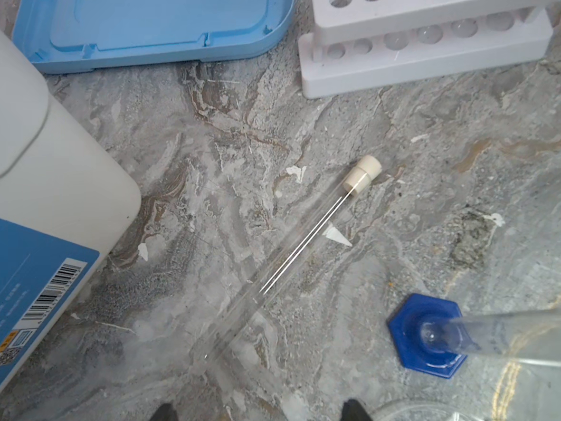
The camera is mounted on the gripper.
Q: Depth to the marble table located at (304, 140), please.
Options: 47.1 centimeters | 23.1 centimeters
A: 23.1 centimeters
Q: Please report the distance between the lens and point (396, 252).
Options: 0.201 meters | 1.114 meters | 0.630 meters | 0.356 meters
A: 0.201 meters
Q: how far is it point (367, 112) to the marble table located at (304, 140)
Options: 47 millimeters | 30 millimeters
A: 47 millimeters
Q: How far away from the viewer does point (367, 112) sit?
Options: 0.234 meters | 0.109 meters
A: 0.234 meters
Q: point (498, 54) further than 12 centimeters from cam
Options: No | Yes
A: Yes
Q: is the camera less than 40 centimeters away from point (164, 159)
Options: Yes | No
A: Yes
